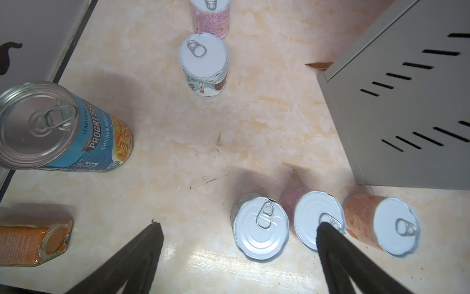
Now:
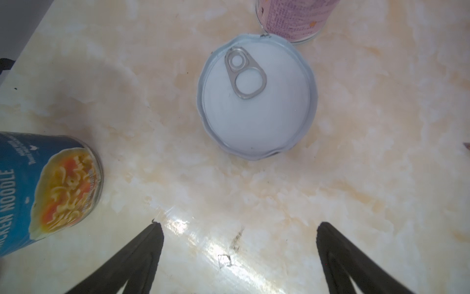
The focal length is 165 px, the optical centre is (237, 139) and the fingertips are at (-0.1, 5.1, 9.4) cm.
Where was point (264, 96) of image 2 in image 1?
[207, 55]
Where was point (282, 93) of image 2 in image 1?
[213, 52]
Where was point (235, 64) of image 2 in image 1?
[192, 46]
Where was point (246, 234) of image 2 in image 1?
[223, 135]
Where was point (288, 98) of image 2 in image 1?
[216, 53]
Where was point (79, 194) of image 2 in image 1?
[126, 136]
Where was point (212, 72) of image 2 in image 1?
[183, 51]
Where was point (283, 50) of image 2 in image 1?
[210, 38]
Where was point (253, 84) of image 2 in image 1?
[201, 51]
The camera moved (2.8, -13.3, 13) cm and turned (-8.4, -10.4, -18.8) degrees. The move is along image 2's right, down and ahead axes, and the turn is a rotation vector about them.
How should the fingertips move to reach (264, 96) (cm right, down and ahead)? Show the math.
Same point in image 1: (207, 55)
Lens distortion: small, but non-square pixels can throw off triangulation
Depth: about 10.3 cm
Right of the camera: about 1.6 cm
Down from the camera: about -2.5 cm
Offset = (right, down, depth) - fingertips = (1.6, -2.5, 10.3) - (-0.1, 5.1, 9.4) = (1.7, -7.6, 0.9) cm
Is that point where the fingertips would close? no
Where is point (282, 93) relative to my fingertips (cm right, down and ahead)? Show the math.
Same point in image 1: (213, 52)
Lens distortion: small, but non-square pixels can throw off triangulation
Depth: about 10.3 cm
Right of the camera: about 2.8 cm
Down from the camera: about -2.7 cm
Offset = (right, down, depth) - fingertips = (2.8, -2.7, 10.3) - (-0.1, 5.1, 9.4) = (2.9, -7.8, 0.9) cm
Is that point where the fingertips would close? no
